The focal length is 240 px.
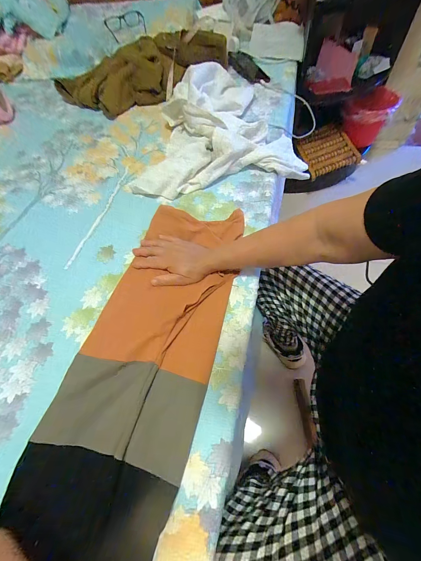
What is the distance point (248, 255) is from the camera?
39.2cm

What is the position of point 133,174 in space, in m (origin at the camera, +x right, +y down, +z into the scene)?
(-0.188, -0.258, 0.592)

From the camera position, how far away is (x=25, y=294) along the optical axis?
1.495 feet

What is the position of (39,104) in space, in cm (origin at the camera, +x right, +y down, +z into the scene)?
(-55.8, -57.9, 80.4)

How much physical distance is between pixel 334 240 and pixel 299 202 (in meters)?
0.96

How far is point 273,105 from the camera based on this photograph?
0.69 m

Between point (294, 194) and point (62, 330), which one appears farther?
point (294, 194)

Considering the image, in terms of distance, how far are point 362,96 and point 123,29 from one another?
0.95 metres

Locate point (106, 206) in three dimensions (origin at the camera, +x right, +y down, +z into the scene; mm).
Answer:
(-240, -172, 560)

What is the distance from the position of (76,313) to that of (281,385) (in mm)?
655

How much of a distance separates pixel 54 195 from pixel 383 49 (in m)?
1.22

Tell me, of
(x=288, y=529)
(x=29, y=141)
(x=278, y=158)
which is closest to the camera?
(x=288, y=529)

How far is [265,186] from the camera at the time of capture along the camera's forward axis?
550 mm

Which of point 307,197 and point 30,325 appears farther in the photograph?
point 307,197

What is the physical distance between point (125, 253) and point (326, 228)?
371 mm

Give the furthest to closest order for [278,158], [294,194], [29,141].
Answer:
[294,194], [29,141], [278,158]

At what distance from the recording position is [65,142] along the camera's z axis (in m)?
0.70

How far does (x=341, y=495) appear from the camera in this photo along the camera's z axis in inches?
13.09

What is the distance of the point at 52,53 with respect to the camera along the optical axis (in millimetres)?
858

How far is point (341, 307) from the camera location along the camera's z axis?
1.485 ft

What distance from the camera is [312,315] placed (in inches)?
18.66

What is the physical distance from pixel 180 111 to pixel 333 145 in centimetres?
78.6

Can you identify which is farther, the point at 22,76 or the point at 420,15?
the point at 22,76
